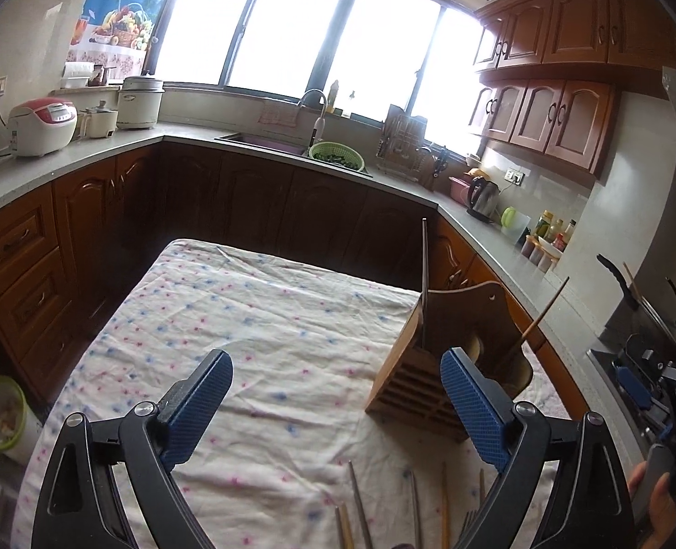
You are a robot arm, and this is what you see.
Between the wooden utensil holder located at (413,370) and point (364,50), the one that lies farther from the camera is point (364,50).
Of the kettle located at (482,197) and the flowered cloth located at (255,338), the more distant from the viewpoint is the kettle.
The range from the camera to the green colander located at (336,153) is 1.53 m.
Seen from the camera, point (229,499) lies at a depth of 0.18 m.
In this image, the depth of point (472,86) is roughly 1.56 m.
The direct distance between the kettle located at (482,197) and the wooden utensil holder located at (413,370) works out to 1.41 m.
The distance from the camera to point (216,429) is 0.23 m.
